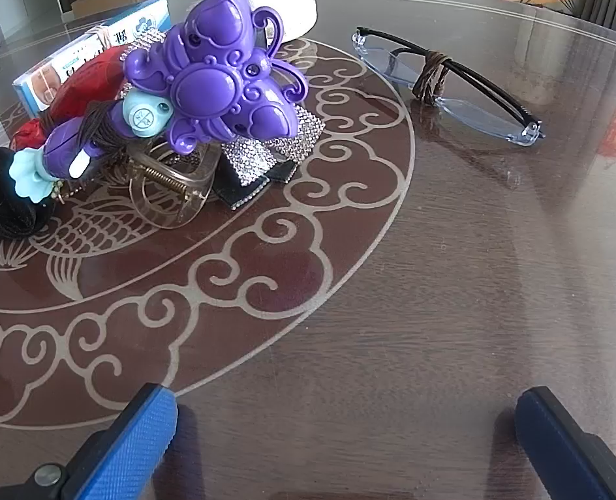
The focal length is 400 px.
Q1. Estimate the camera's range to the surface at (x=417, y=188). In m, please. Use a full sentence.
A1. Relative to the camera, the surface at (x=417, y=188) sits at a depth of 0.17 meters.

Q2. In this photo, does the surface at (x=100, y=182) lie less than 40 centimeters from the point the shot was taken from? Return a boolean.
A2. True

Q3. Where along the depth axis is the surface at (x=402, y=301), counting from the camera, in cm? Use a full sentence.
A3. In camera coordinates, the surface at (x=402, y=301) has a depth of 13 centimeters.

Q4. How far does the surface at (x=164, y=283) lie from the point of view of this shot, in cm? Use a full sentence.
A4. The z-distance from the camera to the surface at (x=164, y=283) is 15 centimeters.

